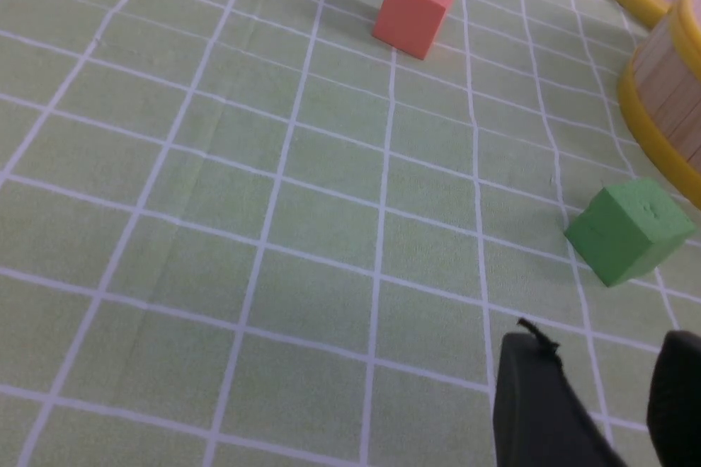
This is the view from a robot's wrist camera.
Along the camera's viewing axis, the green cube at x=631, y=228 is 28.3 centimetres out.
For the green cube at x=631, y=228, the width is 4.9 centimetres.
